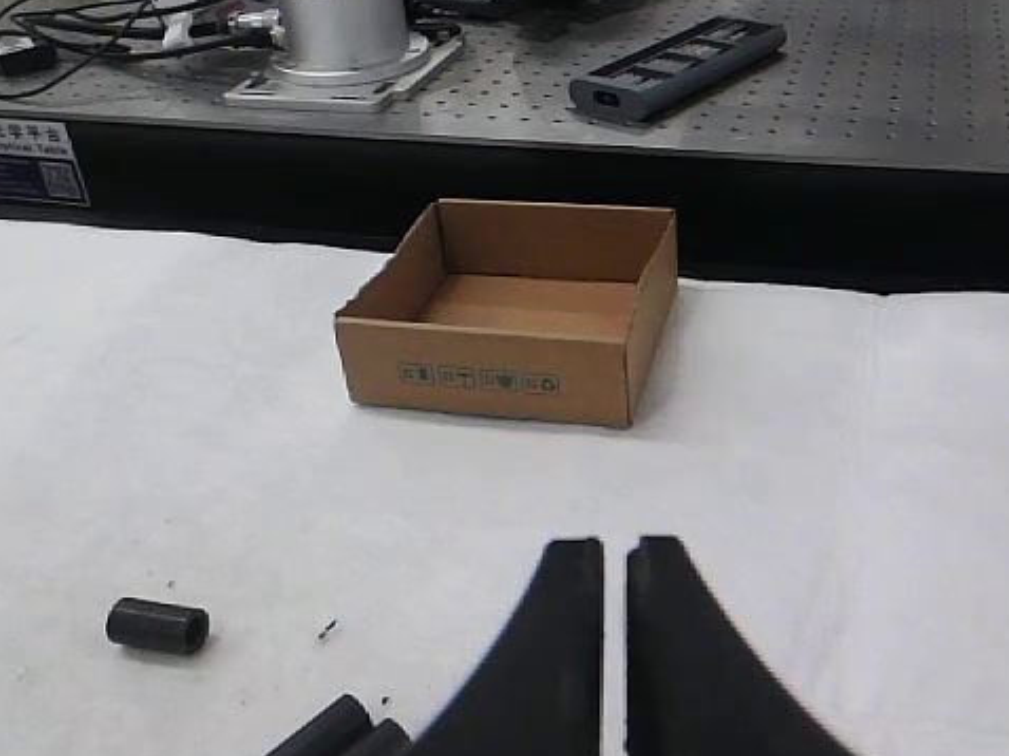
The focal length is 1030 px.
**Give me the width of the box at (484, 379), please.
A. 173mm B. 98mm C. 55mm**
A

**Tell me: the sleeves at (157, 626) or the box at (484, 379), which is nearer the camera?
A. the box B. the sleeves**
B

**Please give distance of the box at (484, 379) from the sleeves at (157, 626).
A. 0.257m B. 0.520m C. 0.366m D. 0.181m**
D

